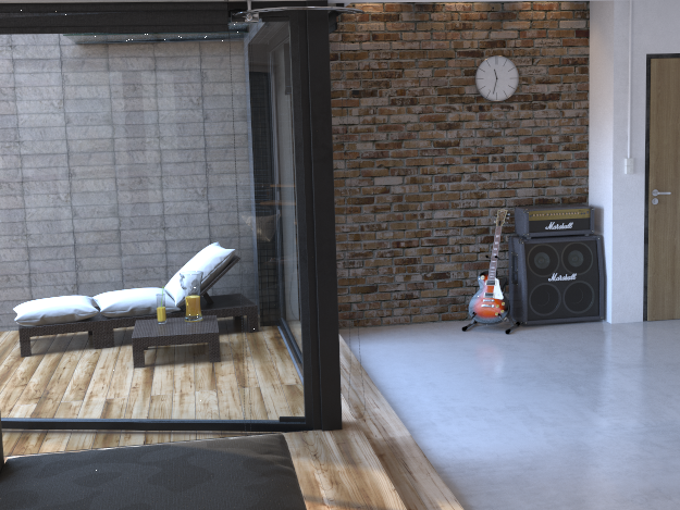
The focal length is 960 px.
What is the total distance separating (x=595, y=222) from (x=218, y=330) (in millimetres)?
4204

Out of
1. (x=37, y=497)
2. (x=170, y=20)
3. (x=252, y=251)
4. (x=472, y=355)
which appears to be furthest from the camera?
(x=472, y=355)

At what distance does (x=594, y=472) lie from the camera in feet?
15.0

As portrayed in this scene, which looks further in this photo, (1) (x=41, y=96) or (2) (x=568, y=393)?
(2) (x=568, y=393)

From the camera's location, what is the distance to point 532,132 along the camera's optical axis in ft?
25.8

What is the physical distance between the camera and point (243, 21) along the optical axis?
4.50 meters

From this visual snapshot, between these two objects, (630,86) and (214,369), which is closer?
(214,369)

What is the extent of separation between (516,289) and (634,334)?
101 centimetres

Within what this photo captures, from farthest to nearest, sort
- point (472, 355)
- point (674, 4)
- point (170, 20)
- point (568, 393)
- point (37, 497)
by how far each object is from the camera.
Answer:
point (674, 4), point (472, 355), point (568, 393), point (170, 20), point (37, 497)

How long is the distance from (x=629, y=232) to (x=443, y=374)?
7.41 feet

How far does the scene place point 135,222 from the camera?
15.6ft

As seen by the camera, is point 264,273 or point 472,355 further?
point 472,355

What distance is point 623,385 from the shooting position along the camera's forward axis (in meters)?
5.99

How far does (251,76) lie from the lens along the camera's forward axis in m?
4.56

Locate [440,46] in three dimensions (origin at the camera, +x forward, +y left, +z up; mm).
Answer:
(7656, -797, 1662)

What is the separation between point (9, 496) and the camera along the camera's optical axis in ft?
10.1

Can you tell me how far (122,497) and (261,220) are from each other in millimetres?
1919

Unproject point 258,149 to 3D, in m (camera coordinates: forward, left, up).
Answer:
(4.60, 0.39, 0.50)

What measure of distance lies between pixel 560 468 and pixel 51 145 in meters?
2.94

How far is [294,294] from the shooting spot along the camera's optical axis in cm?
468

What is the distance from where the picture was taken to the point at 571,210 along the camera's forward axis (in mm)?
7696

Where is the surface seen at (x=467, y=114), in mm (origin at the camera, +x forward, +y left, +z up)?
(7769, -1029, 1134)

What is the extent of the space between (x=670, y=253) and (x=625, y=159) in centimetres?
87
